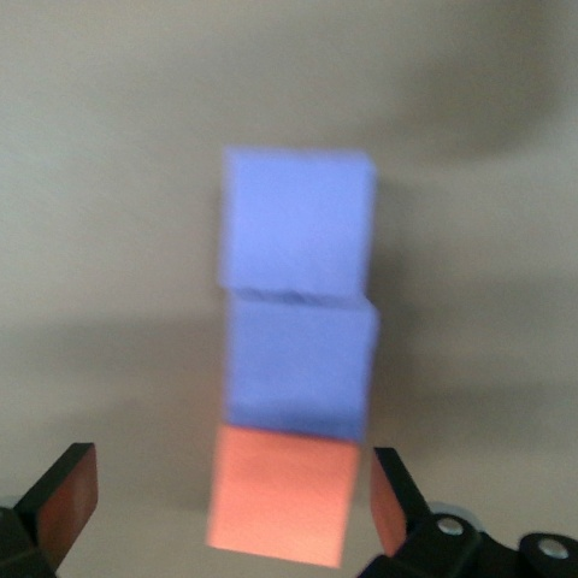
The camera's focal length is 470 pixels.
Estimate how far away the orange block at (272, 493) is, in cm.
21.6
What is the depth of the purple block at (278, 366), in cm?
20.6
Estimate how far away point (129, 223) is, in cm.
25.5
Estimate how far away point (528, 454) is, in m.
0.259
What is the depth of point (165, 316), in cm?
26.2
